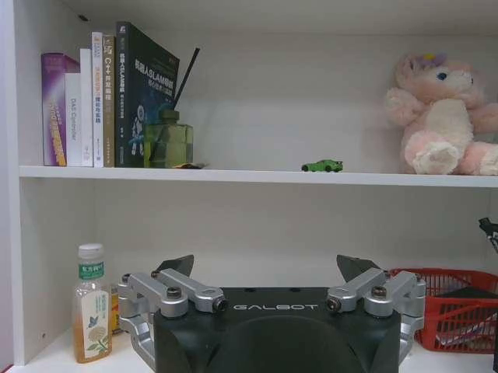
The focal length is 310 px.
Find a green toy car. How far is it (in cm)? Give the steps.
Pixel: (322, 165)
Opposite edges: (302, 165), (342, 165)
Span in pixels = 342 - 302 = 40 px
Physical span ~ 7.9 cm
Depth = focal length * physical span / span in pixels = 310 * 7.9 / 40 = 61.2 cm
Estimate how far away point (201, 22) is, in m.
0.670
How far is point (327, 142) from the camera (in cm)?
73.6
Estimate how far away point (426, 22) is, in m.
0.652
